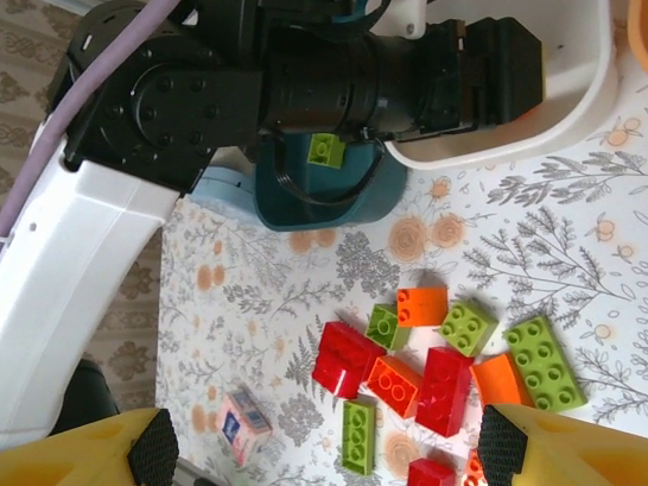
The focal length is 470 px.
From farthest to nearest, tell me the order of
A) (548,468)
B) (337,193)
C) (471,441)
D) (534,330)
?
(337,193) → (471,441) → (534,330) → (548,468)

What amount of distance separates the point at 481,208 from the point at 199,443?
518 mm

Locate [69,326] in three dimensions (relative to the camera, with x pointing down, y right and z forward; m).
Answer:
(0.042, -0.128, 0.230)

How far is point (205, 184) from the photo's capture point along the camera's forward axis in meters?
0.506

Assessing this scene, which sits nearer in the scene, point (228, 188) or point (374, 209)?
point (374, 209)

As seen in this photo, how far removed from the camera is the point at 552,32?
0.341 meters

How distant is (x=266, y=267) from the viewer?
0.570 meters

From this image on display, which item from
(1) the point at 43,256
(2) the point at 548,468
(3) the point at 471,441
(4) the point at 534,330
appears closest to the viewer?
(2) the point at 548,468

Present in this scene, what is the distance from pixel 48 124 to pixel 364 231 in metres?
0.313

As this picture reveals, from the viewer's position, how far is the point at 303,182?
1.701ft

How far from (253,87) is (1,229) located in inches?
5.31

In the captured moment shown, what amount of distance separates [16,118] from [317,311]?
1.866 feet

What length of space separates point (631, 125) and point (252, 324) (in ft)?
1.452

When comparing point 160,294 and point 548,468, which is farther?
point 160,294

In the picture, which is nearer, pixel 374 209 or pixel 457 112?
pixel 457 112

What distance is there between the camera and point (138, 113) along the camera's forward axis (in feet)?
0.605

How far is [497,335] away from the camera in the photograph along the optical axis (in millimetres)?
355

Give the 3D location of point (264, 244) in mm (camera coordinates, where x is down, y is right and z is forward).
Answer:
(2, -74, 578)

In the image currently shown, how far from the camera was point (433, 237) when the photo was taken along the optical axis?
0.403 metres

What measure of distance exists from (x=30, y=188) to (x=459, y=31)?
23.2 cm

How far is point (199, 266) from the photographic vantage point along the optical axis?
2.249 feet

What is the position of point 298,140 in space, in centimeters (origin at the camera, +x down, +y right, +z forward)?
(-11.3, -2.8, 51.7)

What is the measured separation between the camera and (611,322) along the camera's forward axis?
11.86 inches
